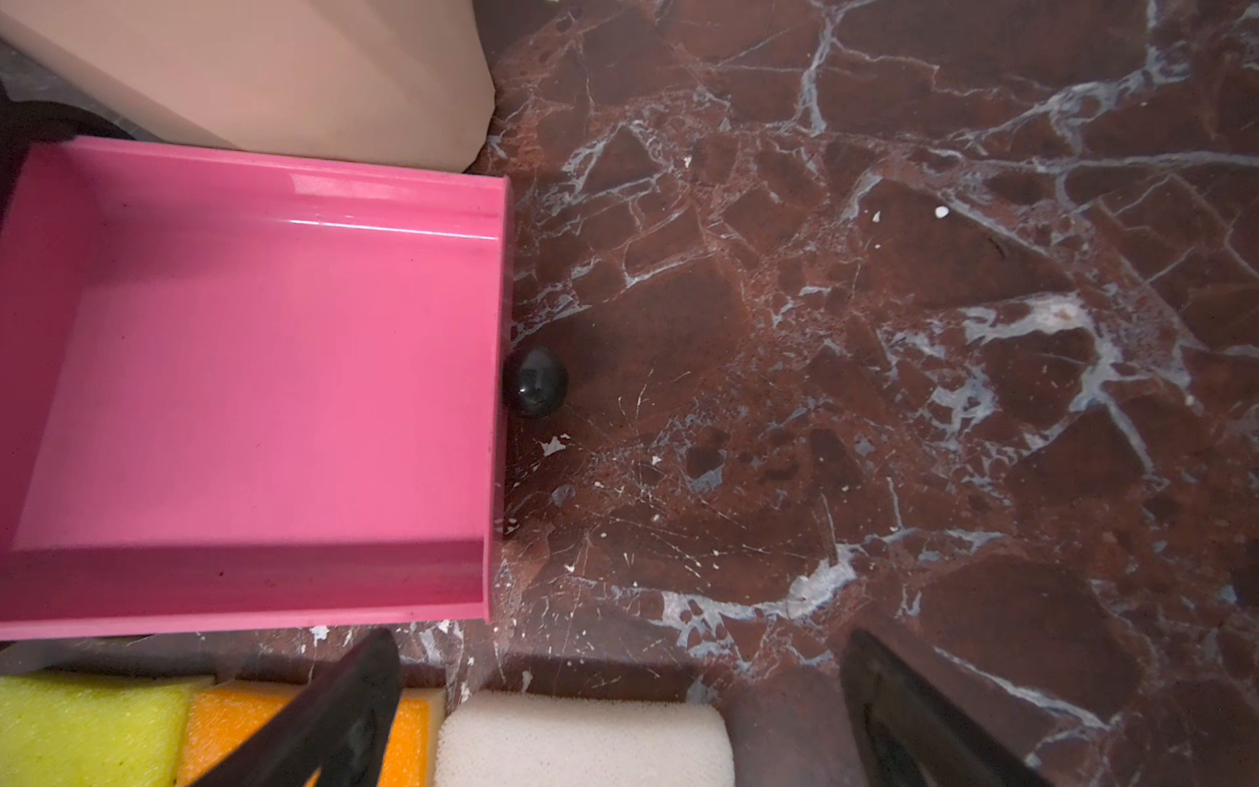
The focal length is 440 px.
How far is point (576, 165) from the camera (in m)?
0.261
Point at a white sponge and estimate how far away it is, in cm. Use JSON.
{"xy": [513, 739], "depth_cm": 16.9}
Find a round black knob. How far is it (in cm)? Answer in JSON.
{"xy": [535, 375], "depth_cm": 18.5}
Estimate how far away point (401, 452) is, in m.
0.198
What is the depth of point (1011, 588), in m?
0.177
